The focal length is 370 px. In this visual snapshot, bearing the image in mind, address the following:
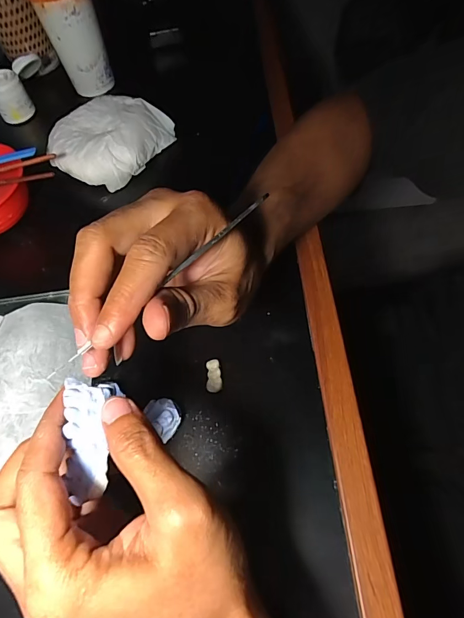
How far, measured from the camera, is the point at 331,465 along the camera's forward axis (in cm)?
26.8

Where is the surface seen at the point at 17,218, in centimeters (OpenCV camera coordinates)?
(-22.4, -9.6, 37.1)

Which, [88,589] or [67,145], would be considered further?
[67,145]

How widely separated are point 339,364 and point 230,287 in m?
0.135

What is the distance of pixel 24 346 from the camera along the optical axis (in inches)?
11.90

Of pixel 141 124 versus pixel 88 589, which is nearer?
pixel 88 589

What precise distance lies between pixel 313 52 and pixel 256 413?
3.563 ft

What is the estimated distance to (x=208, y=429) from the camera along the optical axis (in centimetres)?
28.4

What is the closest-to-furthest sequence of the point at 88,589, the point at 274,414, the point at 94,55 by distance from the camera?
the point at 88,589
the point at 274,414
the point at 94,55

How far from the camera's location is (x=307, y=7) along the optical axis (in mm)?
892

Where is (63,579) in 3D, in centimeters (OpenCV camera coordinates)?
(-6.4, 10.2, 14.2)

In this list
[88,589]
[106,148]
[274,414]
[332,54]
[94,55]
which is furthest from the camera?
[332,54]

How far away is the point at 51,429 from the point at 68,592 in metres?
0.062

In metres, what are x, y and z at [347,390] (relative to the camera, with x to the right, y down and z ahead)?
(0.087, 0.060, 0.288)

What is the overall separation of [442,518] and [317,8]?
1.085 m

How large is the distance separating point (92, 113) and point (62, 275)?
193 millimetres

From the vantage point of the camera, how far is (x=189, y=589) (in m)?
0.149

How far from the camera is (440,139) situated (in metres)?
0.437

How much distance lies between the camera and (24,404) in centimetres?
28.5

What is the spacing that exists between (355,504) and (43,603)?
19.1cm

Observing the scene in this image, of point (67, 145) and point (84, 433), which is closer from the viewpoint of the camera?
point (84, 433)

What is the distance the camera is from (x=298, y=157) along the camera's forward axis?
1.006ft

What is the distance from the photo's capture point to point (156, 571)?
147 mm
